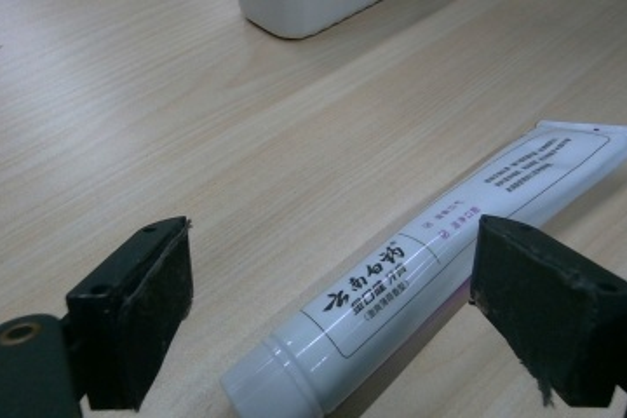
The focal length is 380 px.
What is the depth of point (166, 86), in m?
0.23
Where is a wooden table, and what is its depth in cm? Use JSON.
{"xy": [150, 131], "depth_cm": 20.2}
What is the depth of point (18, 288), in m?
0.15
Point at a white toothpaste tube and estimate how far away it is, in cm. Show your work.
Location: (420, 288)
Endpoints: (406, 225), (459, 287)
Span in the image = √((459 − 406)² + (287 − 225)²) = 82 px
Physical span ≈ 2.8 cm
Distance = focal length × physical span / span in the image = 380 × 2.8 / 82 = 13.0 cm
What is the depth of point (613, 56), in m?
0.23
